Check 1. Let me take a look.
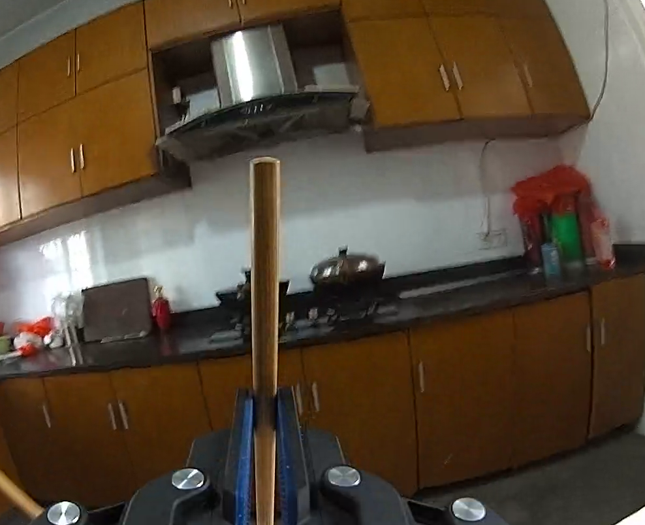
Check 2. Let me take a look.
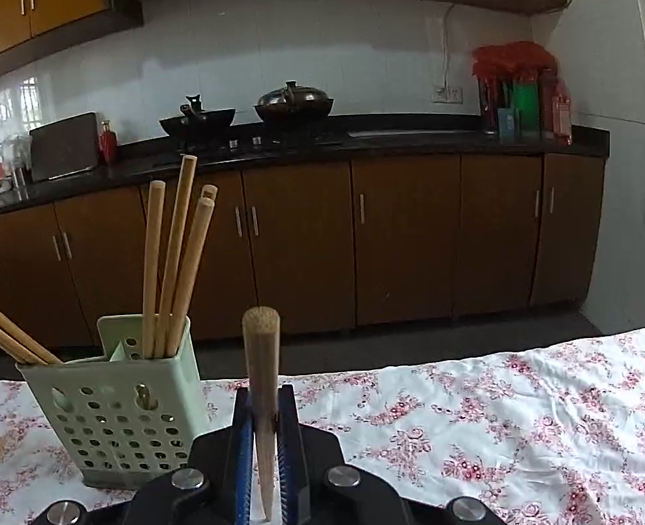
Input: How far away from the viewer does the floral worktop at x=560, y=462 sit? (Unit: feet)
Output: roughly 1 ft
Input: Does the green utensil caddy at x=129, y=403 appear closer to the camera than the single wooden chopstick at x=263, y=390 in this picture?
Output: no
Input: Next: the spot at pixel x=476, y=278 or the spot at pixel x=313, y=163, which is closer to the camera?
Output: the spot at pixel x=313, y=163
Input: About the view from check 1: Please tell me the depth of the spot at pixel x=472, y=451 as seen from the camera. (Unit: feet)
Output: roughly 4 ft
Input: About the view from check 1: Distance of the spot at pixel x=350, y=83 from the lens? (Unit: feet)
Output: roughly 6 ft
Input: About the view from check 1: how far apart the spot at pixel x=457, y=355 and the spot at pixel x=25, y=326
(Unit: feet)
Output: roughly 7 ft
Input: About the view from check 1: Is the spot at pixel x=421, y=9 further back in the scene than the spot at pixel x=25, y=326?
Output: no
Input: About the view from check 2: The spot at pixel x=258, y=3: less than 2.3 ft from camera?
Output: no
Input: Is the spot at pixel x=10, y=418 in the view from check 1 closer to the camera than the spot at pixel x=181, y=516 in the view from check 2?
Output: no
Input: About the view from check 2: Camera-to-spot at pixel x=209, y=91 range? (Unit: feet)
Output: roughly 6 ft
